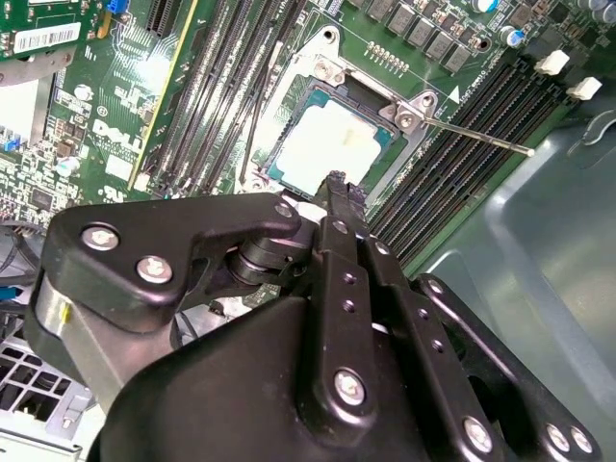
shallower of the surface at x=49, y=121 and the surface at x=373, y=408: The surface at x=373, y=408.
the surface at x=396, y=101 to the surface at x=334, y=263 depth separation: 84 mm.
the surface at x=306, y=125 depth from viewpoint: 185 mm.
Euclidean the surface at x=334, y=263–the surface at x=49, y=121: 187 mm.
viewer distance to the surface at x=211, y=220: 92 mm.
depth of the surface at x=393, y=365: 82 mm.
